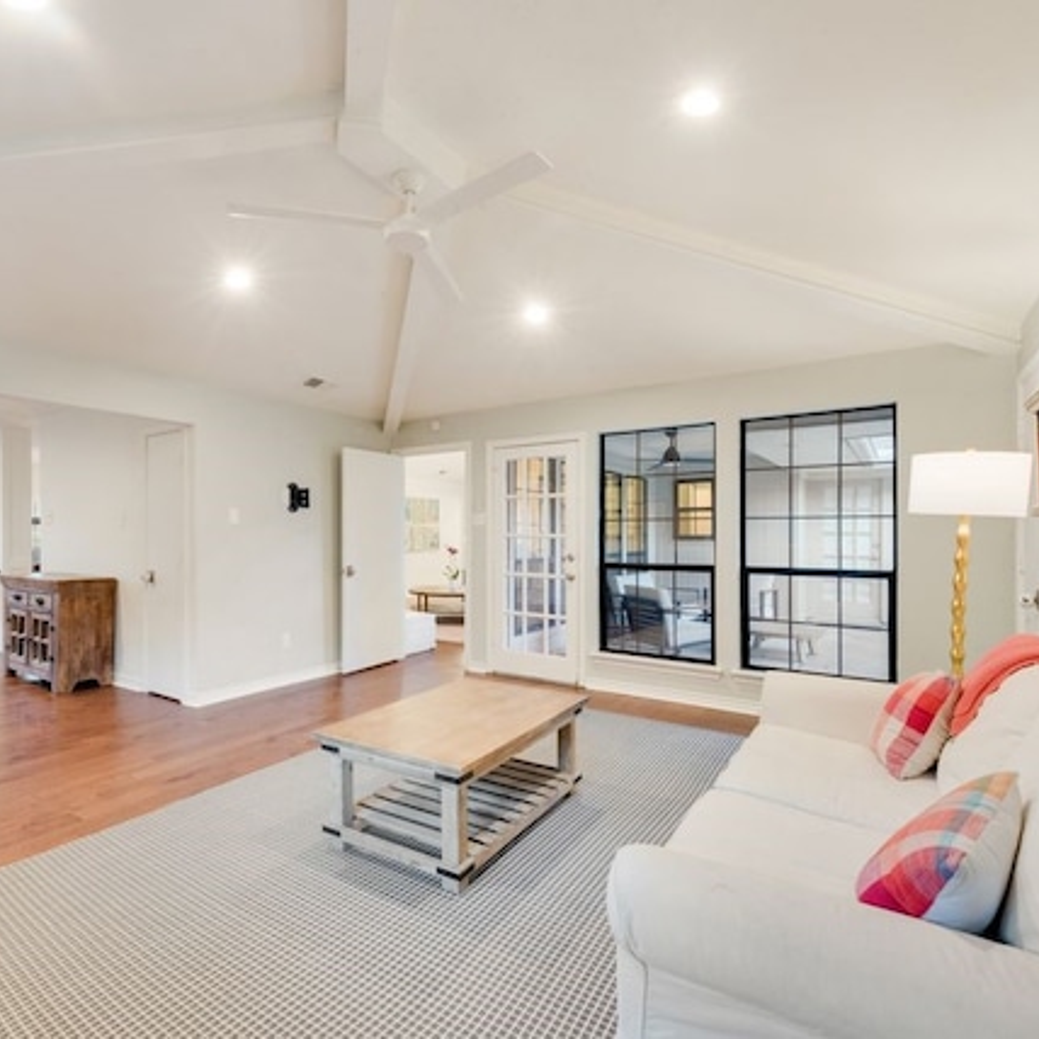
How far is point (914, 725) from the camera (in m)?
2.21
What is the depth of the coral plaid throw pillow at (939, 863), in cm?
119.6
